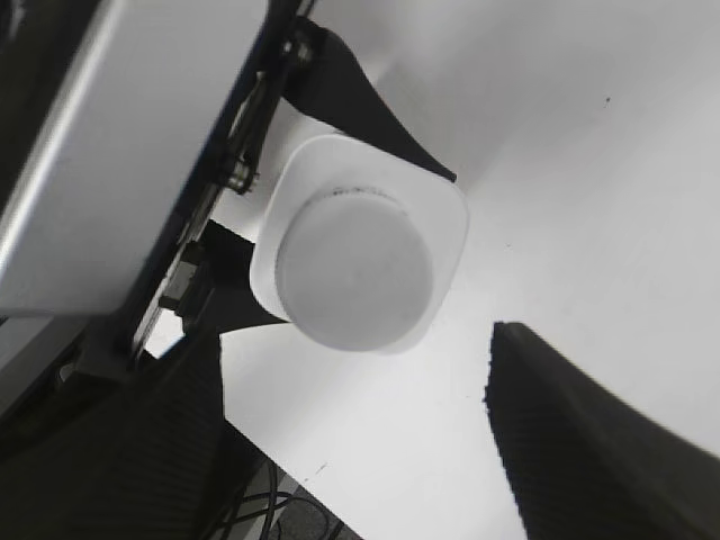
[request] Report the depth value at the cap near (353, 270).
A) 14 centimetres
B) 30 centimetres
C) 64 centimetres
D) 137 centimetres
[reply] A
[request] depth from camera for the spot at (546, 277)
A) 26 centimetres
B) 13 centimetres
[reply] A
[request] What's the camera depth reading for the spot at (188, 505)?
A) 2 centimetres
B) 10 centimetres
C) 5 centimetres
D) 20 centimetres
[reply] B
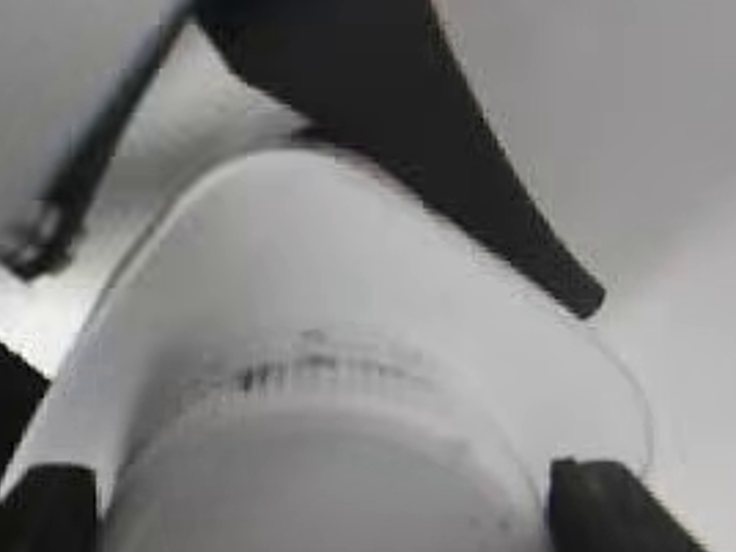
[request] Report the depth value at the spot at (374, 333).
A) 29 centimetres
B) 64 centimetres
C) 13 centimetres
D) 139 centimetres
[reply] C
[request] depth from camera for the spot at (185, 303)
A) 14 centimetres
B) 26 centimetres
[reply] A
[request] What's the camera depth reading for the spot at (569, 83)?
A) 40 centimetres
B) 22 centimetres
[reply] B
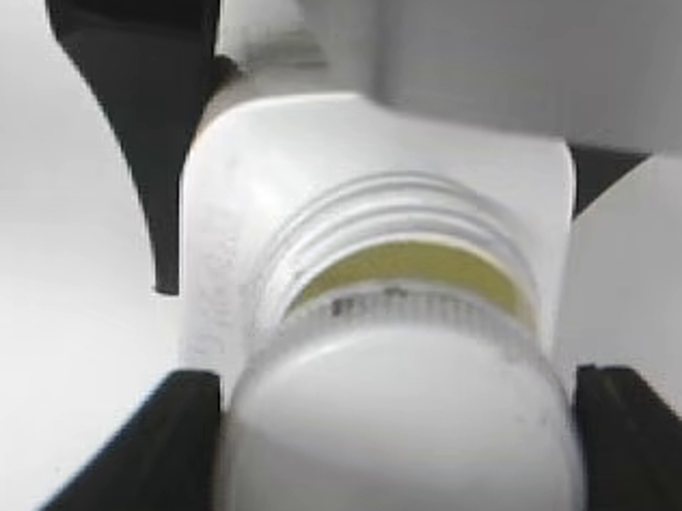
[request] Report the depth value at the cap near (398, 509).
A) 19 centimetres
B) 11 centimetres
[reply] B
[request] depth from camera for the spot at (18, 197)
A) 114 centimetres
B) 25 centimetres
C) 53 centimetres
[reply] B
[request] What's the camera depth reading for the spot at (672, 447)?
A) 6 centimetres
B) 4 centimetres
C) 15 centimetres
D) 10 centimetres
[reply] D
